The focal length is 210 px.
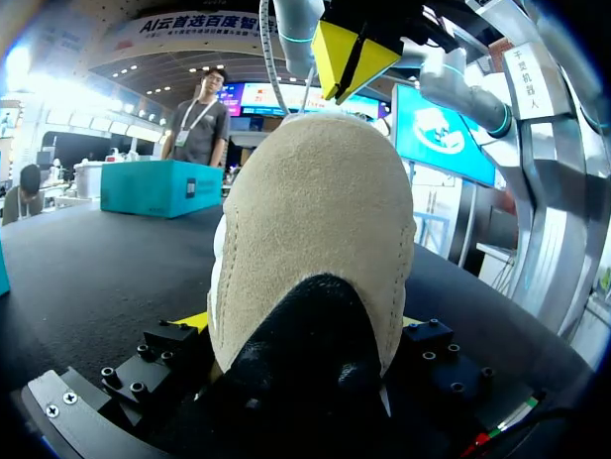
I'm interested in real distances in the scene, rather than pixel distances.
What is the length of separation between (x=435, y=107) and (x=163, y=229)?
75.94 inches

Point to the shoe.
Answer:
(312,238)

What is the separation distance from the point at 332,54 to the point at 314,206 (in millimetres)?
75

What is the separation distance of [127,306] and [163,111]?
8.003 metres

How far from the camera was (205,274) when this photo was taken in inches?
8.19

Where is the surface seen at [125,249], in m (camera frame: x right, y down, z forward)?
(-0.254, 0.027, 0.214)

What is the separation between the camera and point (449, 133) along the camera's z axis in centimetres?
129.1

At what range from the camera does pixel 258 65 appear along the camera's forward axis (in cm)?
531.0

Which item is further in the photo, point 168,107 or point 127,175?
point 168,107

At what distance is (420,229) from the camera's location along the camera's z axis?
300.3cm

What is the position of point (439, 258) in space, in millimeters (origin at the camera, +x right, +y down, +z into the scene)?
(300, 63, 399)

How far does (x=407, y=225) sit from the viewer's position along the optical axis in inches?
2.50

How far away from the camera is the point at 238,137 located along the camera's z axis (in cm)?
674.1

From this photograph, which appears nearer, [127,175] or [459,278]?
[459,278]

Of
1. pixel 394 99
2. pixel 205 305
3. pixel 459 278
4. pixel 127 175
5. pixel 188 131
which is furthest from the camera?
pixel 394 99

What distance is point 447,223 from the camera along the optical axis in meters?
1.992

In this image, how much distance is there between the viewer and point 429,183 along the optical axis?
3.403 metres

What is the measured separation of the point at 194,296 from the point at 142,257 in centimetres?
12.2
